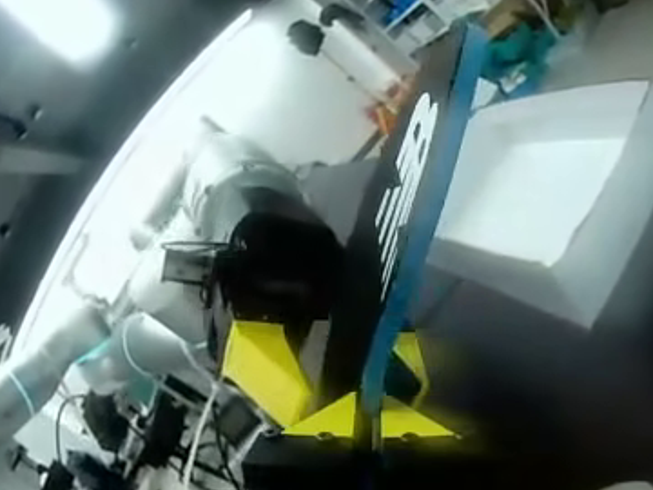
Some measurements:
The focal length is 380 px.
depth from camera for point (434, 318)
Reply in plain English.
Point (434, 318) sits about 0.54 m away.
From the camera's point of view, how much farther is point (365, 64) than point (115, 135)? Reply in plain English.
Approximately 0.68 m.
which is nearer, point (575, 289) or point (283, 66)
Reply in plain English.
It looks like point (575, 289) is nearer.
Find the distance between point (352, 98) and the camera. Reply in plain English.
I'd estimate 4.70 m.
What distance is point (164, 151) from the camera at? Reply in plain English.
4.17 m.
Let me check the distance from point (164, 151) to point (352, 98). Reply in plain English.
Looks like 2.44 m.
